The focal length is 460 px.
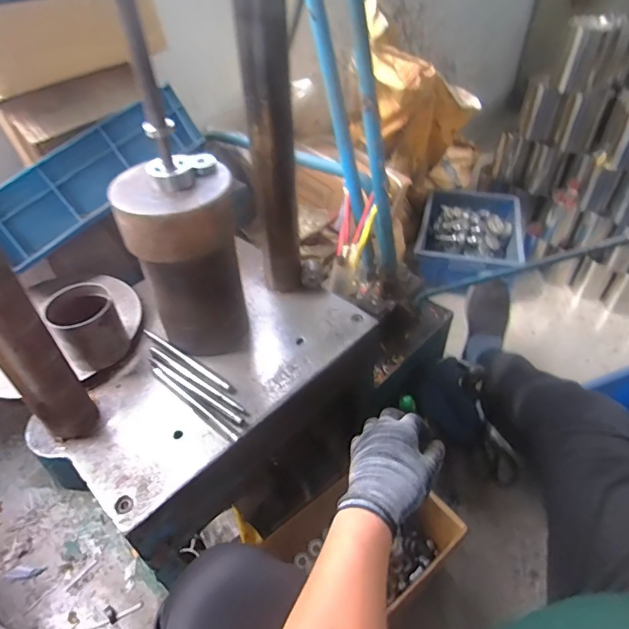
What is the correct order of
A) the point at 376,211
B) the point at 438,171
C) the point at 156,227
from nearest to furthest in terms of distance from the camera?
the point at 156,227
the point at 376,211
the point at 438,171

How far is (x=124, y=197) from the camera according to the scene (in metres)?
0.533

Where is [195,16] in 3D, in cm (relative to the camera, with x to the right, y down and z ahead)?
(-27.1, -67.7, 103.2)

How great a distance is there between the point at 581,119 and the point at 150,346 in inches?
52.63

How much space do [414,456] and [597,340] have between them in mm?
991

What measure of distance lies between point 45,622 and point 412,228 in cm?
142.5

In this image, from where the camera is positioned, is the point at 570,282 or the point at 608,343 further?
the point at 570,282

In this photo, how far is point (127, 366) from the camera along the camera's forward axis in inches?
26.38

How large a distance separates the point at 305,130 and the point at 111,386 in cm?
101.3

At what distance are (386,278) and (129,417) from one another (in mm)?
514

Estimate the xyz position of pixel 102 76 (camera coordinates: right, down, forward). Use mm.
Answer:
(-351, -394, 745)

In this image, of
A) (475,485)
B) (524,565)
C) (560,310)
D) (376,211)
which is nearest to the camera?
(376,211)

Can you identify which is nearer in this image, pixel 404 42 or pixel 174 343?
pixel 174 343

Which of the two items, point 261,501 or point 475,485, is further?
point 475,485

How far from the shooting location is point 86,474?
1.805 ft

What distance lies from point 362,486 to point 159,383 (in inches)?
13.06

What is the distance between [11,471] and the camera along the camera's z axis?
102.6 centimetres

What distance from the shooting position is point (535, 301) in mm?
1390

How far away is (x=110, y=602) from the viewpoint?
82.7 cm

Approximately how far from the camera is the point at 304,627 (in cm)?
37.3

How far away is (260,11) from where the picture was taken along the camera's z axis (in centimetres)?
50.9

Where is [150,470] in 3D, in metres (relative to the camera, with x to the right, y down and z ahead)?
(-0.202, 0.192, 0.553)

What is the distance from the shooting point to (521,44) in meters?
2.236
